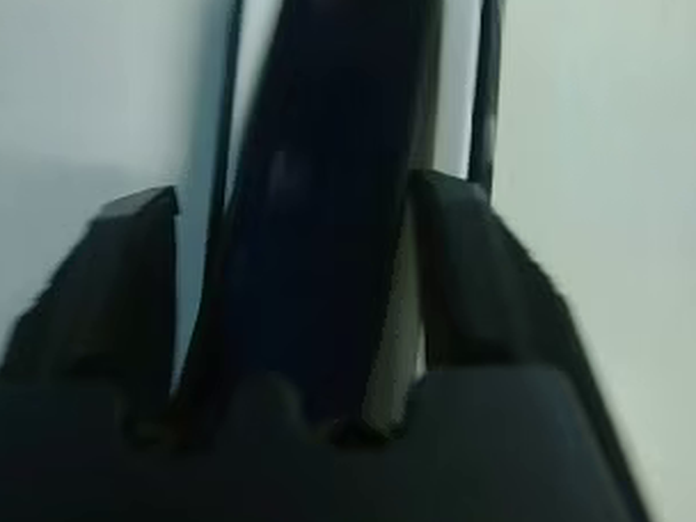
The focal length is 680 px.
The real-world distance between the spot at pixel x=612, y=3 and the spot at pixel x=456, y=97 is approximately 59 mm.
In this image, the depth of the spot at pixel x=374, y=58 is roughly 118 mm.
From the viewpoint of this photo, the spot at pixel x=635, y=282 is 156 mm away.
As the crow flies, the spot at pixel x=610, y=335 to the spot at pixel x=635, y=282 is 13 mm.
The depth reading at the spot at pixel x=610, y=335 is 156 mm.
